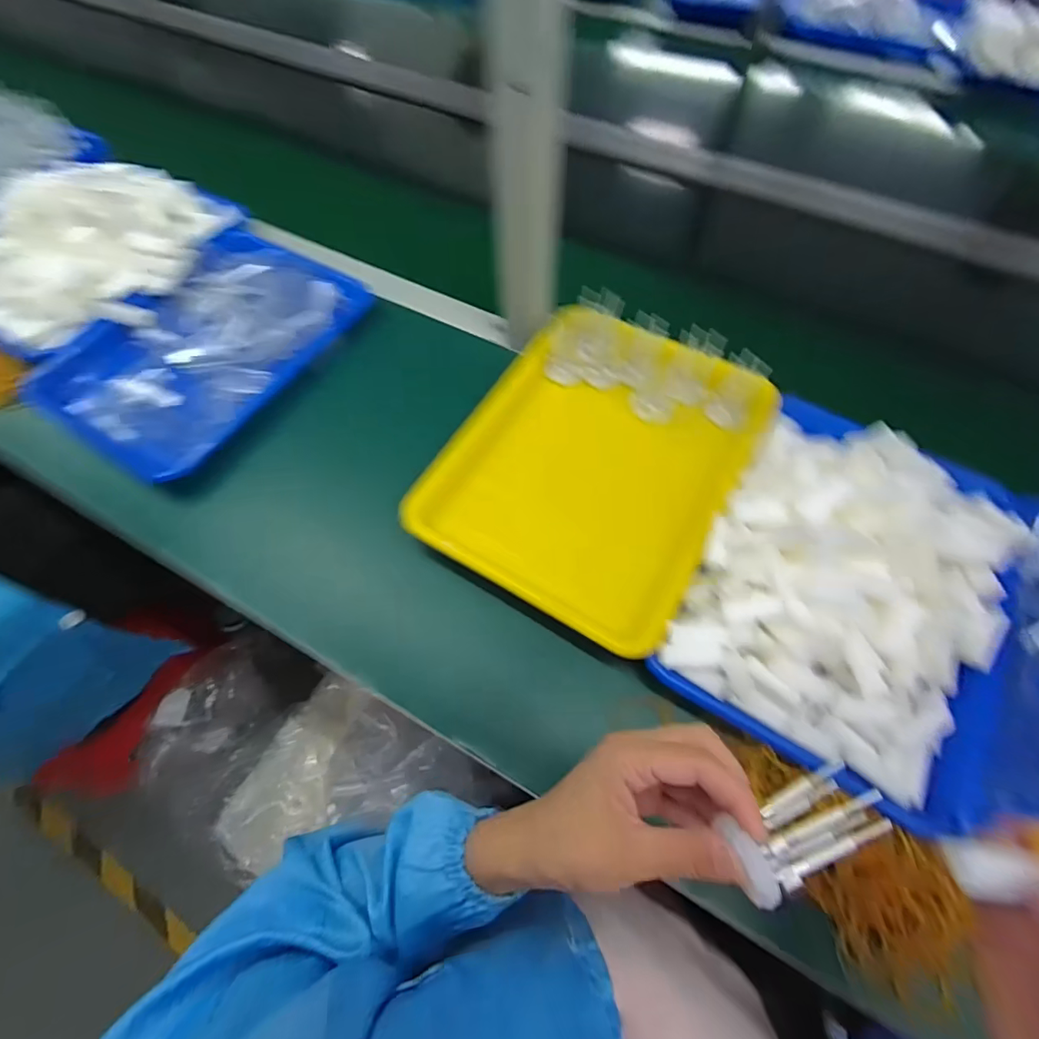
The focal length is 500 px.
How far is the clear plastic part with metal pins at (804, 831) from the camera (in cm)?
24.2
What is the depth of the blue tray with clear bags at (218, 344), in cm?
59.1
